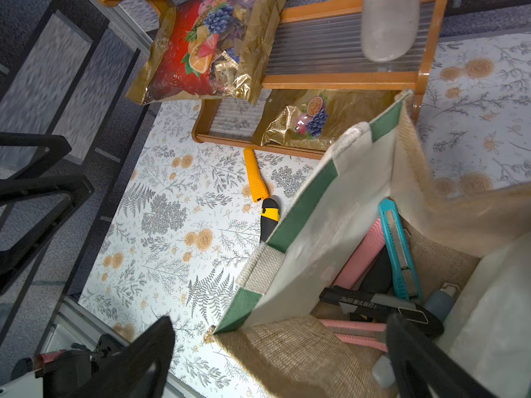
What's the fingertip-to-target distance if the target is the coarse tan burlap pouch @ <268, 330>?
Approx. 14.6cm
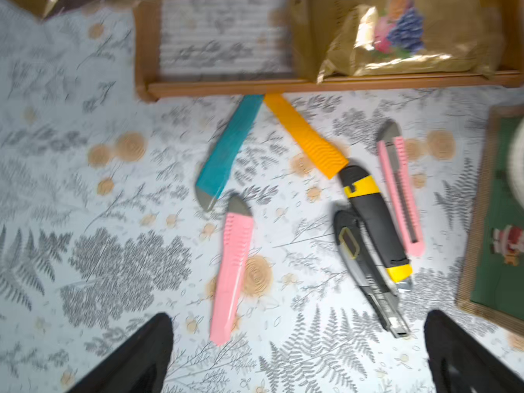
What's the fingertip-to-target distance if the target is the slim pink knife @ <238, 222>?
Approx. 22.8cm
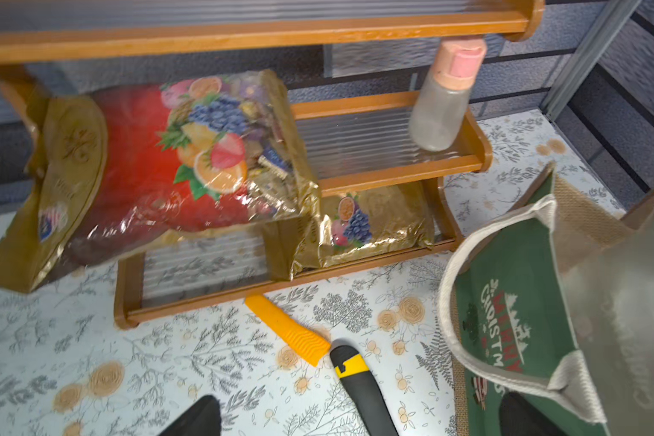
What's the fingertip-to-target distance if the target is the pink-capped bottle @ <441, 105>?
Approx. 31.5cm
